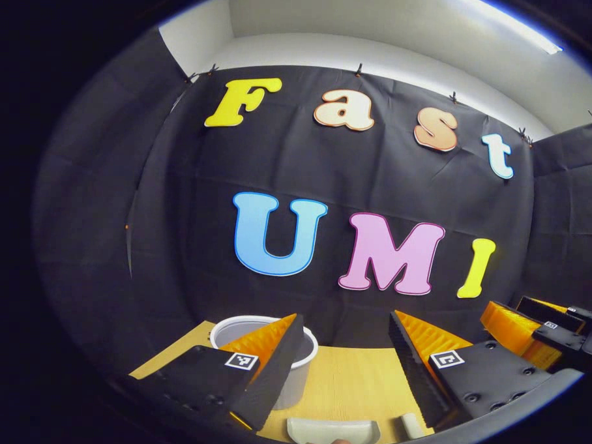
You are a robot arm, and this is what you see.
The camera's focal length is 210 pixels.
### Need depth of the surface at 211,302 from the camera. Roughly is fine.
0.58 metres.

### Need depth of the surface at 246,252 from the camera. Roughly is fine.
0.55 metres.

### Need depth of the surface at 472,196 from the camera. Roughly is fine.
0.45 metres.

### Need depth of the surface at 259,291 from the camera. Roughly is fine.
0.55 metres.

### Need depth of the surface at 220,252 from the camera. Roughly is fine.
0.56 metres.

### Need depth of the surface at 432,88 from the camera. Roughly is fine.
0.46 metres.

